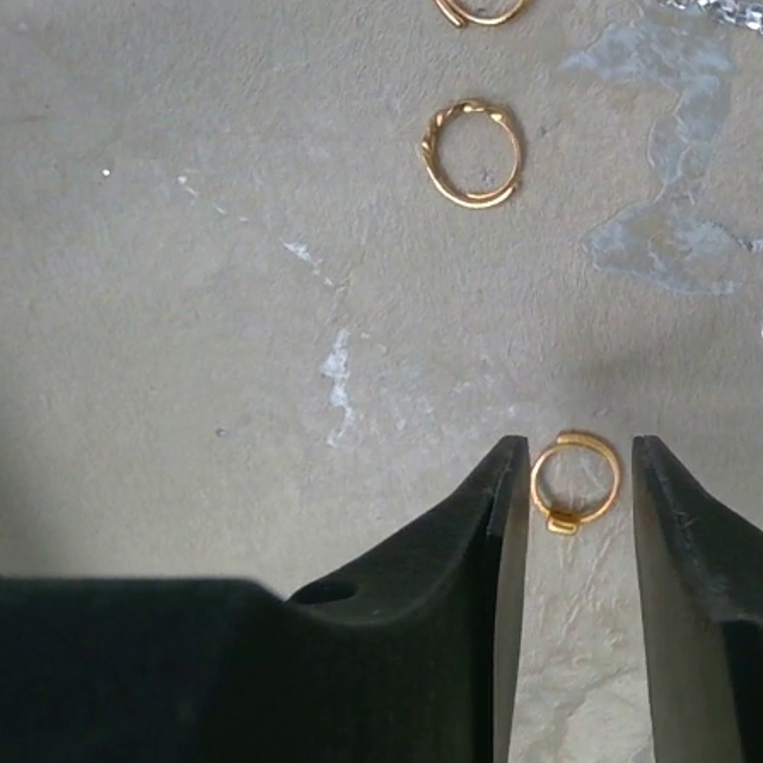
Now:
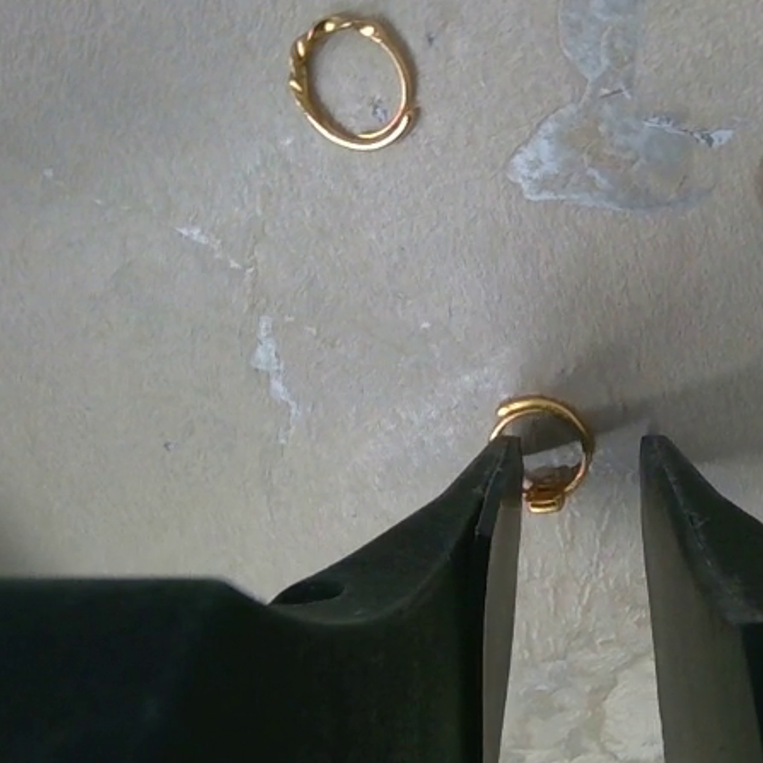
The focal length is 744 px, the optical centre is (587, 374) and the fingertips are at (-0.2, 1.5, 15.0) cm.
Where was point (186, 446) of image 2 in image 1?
[237, 435]
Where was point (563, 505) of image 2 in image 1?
[576, 531]
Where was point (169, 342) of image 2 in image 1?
[249, 339]
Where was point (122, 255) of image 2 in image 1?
[227, 258]
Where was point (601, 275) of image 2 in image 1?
[643, 339]
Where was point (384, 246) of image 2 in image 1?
[466, 287]
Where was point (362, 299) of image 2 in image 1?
[435, 328]
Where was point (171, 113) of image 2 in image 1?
[308, 149]
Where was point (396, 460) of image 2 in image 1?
[431, 471]
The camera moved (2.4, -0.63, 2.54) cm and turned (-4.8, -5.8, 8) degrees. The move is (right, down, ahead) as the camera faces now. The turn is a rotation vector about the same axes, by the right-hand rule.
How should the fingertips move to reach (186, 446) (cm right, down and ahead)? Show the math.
In image 1: (237, 435)
Lens distortion: small
Corrected for the turn = (237, 435) rotated by (4.8, 5.8, -8) degrees = (334, 412)
Disparity in x = 334 - 186 = 148 px
Pixels from centre = 334 - 587 = -253 px
Depth = (focal length · move right - pixels from centre · move ahead) / disparity = (744 · 2.4 - (-253) · 2.54) / 148 = (1785.6 - (-642.62)) / 148 = 2428.22 / 148 = 16.4 cm
Right of the camera = (x - centre x) · depth / focal length = (186 - 587) · 16.4 / 744 = -8.8 cm
Down from the camera = (y - centre y) · depth / focal length = (446 - 374) · 16.4 / 744 = 1.6 cm
Offset = (right, down, depth) - fingertips = (-8.8, 1.6, 16.4) - (-0.2, 1.5, 15.0) = (-8.6, 0.1, 1.4) cm
Would the fingertips close on that exact spot? no
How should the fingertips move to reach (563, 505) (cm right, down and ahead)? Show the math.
In image 1: (576, 531)
Lens distortion: small
Corrected for the turn = (576, 531) rotated by (4.8, 5.8, -8) degrees = (668, 462)
Disparity in x = 668 - 563 = 105 px
Pixels from centre = 668 - 587 = 81 px
Depth = (focal length · move right - pixels from centre · move ahead) / disparity = (744 · 2.4 - 81 · 2.54) / 105 = (1785.6 - 205.74) / 105 = 1579.86 / 105 = 15.0 cm
Right of the camera = (x - centre x) · depth / focal length = (563 - 587) · 15.0 / 744 = -0.5 cm
Down from the camera = (y - centre y) · depth / focal length = (505 - 374) · 15.0 / 744 = 2.6 cm
Offset = (right, down, depth) - fingertips = (-0.5, 2.6, 15.0) - (-0.2, 1.5, 15.0) = (-0.3, 1.1, 0.0) cm
Would the fingertips close on that exact spot? yes
